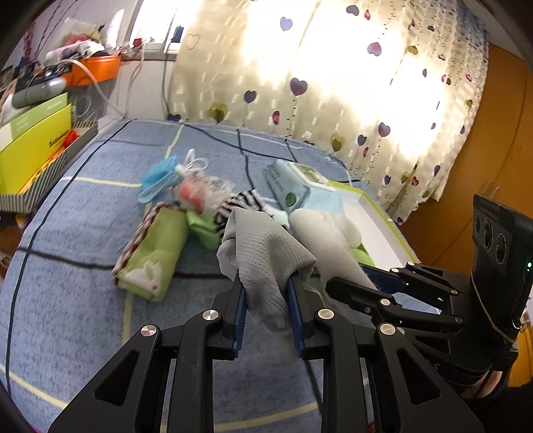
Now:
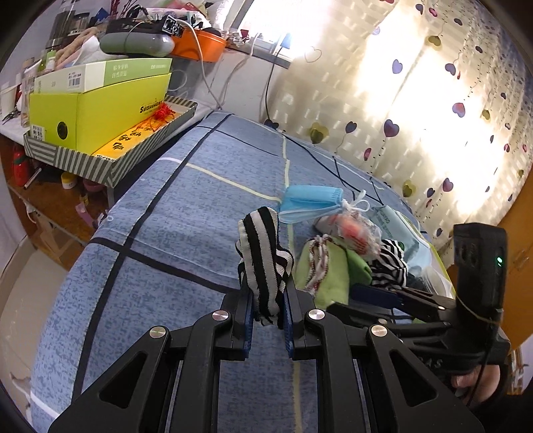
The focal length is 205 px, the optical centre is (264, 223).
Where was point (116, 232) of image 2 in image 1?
[25, 240]
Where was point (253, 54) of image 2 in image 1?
[144, 58]
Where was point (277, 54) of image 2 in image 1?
[167, 51]
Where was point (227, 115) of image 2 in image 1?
[127, 123]
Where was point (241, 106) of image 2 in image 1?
[145, 110]
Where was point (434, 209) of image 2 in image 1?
[376, 157]
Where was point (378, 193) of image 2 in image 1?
[294, 152]
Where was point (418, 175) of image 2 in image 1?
[344, 125]
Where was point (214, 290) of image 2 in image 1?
[73, 265]
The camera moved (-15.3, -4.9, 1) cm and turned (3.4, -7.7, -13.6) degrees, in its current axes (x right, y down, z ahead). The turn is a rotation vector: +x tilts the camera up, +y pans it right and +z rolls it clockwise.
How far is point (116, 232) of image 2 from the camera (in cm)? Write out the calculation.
In image 1: (25, 240)
Lens distortion: too large to triangulate
Estimated depth ≈ 14.7 cm
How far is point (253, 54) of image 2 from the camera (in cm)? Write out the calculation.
In image 1: (144, 58)
Lens distortion: too large to triangulate
Estimated depth ≈ 47.3 cm
